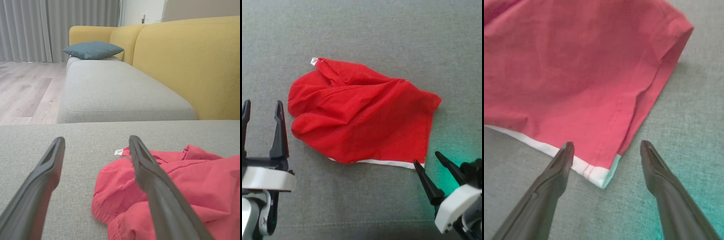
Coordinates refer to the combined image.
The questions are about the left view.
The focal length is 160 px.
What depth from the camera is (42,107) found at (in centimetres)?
133.7

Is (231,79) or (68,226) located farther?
(231,79)

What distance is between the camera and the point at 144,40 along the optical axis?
4.395 feet

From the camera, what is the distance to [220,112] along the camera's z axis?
0.68 meters

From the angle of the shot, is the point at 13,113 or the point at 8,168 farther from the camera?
the point at 13,113

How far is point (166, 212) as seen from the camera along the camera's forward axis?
0.200 feet

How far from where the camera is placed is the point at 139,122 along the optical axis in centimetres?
46.1

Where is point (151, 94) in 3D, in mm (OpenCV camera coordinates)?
(130, -106, 721)

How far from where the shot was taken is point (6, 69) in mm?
2552

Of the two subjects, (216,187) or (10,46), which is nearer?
(216,187)

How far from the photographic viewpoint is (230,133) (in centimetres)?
43.8

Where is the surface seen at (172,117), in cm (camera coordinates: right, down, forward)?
(20.2, -0.9, 66.7)

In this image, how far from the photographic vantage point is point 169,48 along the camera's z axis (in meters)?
1.00

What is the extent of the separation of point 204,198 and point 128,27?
6.380ft

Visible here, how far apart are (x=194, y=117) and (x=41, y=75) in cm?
223.6

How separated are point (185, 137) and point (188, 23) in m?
0.77

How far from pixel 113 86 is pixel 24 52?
10.995 feet
